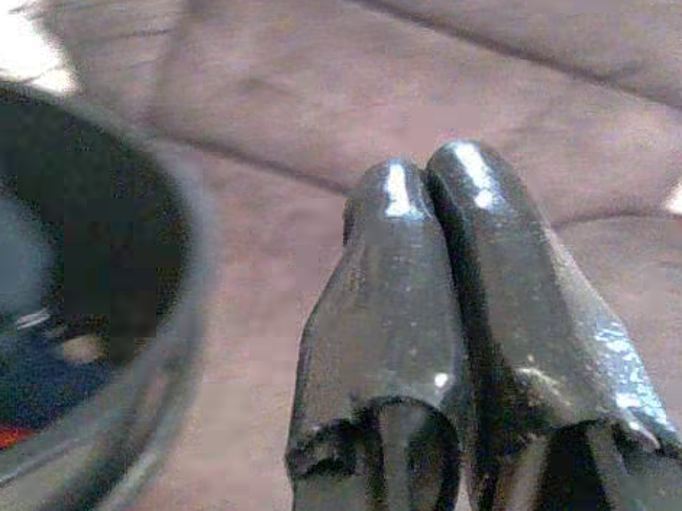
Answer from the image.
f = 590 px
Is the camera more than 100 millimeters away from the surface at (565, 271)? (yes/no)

No.

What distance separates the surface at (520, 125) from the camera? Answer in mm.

865 millimeters.

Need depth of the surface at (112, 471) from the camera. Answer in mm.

212 millimeters.

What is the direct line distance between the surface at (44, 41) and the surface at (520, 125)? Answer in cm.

64.6 centimeters.

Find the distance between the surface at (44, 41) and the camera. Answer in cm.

65.9 centimeters.

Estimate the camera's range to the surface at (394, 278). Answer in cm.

6.3 centimeters.

